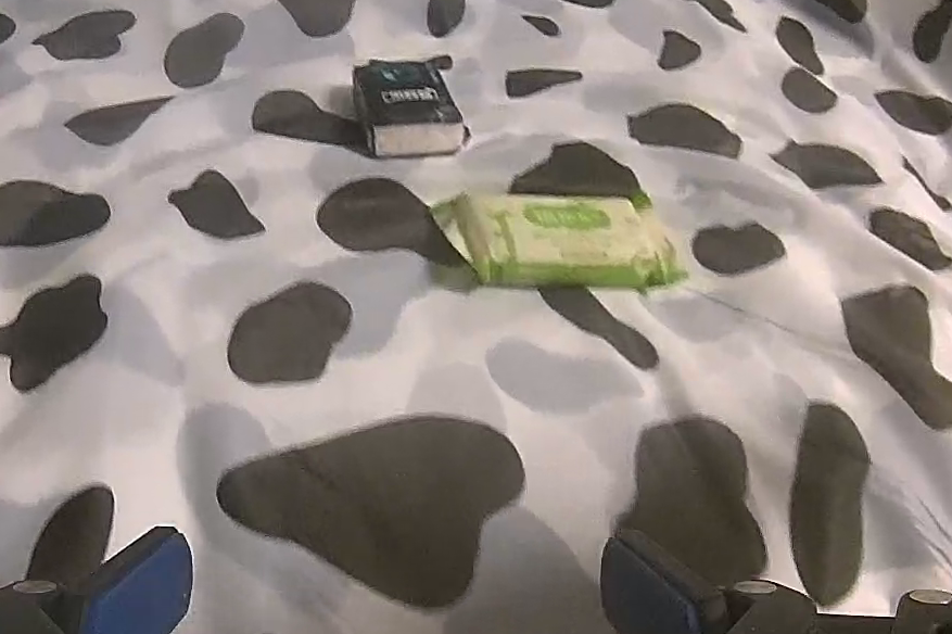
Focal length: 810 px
Turn the photo upside down with a half-turn. Is the green wipes pack at pixel (556, 255) then to the right or left of the small dark tissue pack at pixel (406, 109)?
left
A guess about which side of the green wipes pack at pixel (556, 255) the small dark tissue pack at pixel (406, 109) is on turned out incorrect. Which side was guessed, left or right?
right
Using the usual image convention with the origin at the top-left corner, which has a smaller row index: the green wipes pack at pixel (556, 255) or the small dark tissue pack at pixel (406, 109)?
the small dark tissue pack
